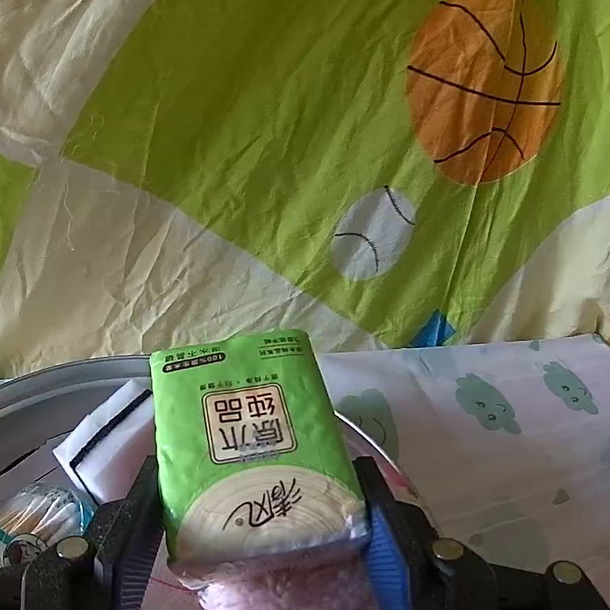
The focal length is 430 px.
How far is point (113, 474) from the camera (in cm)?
17.6
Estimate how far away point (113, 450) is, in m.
0.181
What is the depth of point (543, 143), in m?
0.235
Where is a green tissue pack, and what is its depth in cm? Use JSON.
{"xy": [257, 477], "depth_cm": 10.0}
